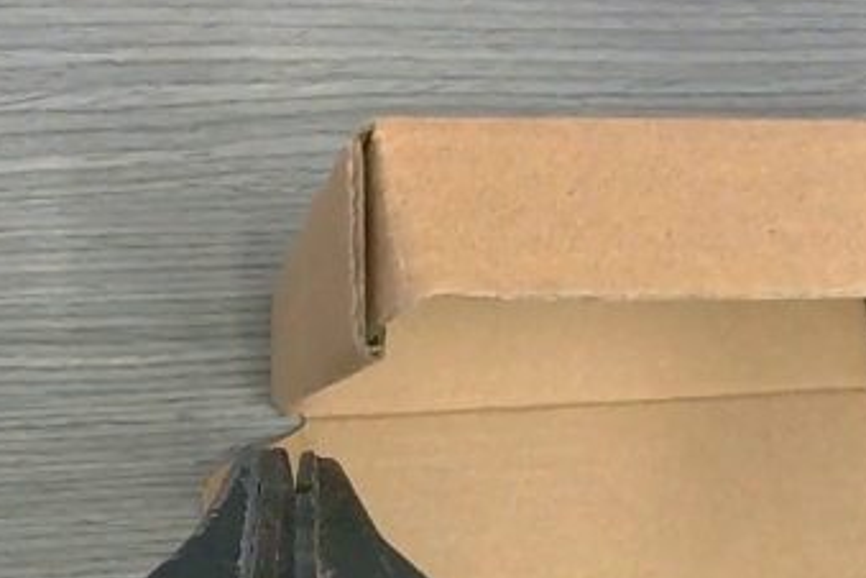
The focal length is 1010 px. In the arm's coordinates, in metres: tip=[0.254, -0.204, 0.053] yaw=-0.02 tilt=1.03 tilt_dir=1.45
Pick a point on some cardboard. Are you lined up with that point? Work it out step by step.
Cardboard: at (593, 354)
Spot straight below the gripper: (259, 488)
Gap right in the picture ≈ 0.066 m
Gap up in the picture ≈ 0.027 m
Picture right, in the arm's axes = (cos(yaw), sin(yaw)) = (cos(-0.02), sin(-0.02)) = (1.000, -0.020)
Picture up, in the arm's axes = (-sin(yaw), cos(yaw)) = (0.020, 1.000)
Move = gap right × picture right + gap up × picture up = 0.066 × (1.000, -0.020) + 0.027 × (0.020, 1.000) = (0.067, 0.026) m
Goal = tip + move = (0.254, -0.204) + (0.067, 0.026) = (0.321, -0.178) m
Distance to move = √(0.067² + 0.026²) = 0.072 m
Lined up (within 0.02 m)? 0.072 ≥ 0.02, so no
